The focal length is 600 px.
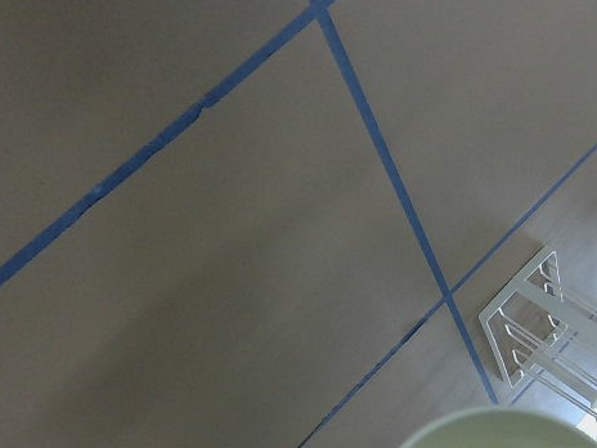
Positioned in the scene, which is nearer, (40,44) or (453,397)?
(40,44)

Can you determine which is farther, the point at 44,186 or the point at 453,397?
the point at 453,397

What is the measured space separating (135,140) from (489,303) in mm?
533

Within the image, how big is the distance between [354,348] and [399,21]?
0.329 metres

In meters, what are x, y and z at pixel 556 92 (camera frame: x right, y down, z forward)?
(0.266, -0.136, 0.610)

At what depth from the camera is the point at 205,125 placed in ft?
1.278

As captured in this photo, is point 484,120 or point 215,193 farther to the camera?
point 484,120

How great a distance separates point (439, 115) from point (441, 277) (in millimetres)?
206

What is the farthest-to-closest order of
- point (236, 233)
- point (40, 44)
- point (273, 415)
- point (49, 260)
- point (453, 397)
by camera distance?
1. point (453, 397)
2. point (273, 415)
3. point (236, 233)
4. point (49, 260)
5. point (40, 44)

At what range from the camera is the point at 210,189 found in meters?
0.416

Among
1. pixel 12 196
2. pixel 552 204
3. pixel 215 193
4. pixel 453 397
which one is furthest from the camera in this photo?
pixel 453 397

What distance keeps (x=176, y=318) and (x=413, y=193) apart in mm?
242

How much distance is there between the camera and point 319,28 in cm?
40.6

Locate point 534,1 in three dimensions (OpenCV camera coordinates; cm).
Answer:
(20.8, -19.6, 52.2)

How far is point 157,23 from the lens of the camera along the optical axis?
341mm

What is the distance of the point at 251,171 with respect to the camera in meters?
0.429

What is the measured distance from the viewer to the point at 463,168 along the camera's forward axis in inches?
22.77

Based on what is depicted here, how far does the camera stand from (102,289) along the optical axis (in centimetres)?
40.3

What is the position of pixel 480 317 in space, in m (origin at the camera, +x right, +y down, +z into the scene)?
(0.230, 0.118, 0.748)

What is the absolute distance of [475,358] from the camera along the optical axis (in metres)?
0.803

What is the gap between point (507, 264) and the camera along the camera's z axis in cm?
72.8

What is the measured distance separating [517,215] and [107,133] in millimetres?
495

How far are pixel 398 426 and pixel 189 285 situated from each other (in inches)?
17.21
